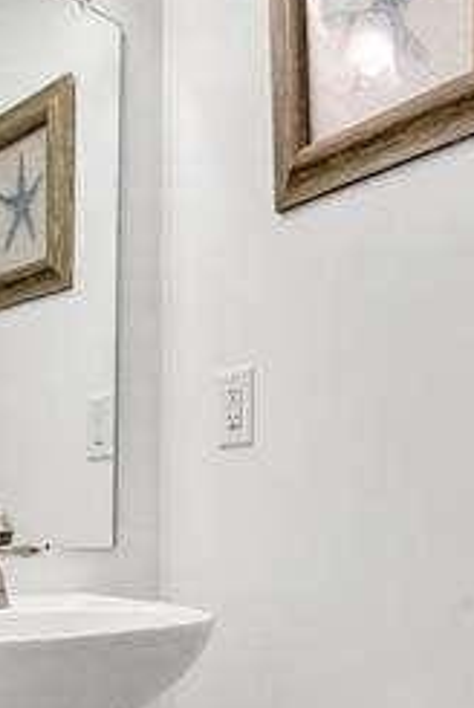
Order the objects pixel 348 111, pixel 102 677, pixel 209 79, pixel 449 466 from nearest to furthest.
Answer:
pixel 102 677 < pixel 449 466 < pixel 348 111 < pixel 209 79

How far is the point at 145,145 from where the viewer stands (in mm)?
1534

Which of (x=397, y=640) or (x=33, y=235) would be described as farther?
(x=33, y=235)

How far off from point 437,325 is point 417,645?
38cm

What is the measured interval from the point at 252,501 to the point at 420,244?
1.40ft

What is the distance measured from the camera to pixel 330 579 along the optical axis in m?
1.15

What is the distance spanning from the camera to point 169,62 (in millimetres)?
1565

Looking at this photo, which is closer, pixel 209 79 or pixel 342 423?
pixel 342 423

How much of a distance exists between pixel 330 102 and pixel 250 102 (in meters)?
0.18

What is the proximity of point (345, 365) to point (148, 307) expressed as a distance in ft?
1.41

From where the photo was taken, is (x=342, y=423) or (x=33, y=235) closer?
(x=342, y=423)

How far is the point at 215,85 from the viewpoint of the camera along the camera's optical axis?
1466mm

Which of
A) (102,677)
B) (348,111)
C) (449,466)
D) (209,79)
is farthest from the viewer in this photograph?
(209,79)

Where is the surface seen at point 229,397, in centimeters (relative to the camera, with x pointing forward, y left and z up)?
(134, 1, -7)

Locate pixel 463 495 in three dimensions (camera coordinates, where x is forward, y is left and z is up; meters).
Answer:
(1.01, -0.26, -0.16)

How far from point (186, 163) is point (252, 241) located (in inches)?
8.9

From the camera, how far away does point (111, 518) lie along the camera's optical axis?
4.46 feet

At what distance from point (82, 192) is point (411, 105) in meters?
0.52

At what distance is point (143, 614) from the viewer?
1126 millimetres

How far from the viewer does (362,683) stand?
1.09 metres

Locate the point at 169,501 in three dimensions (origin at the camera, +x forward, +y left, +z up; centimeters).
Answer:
(143, 11, -24)

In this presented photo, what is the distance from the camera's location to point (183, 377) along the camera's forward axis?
144cm

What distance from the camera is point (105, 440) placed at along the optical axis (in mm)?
1378
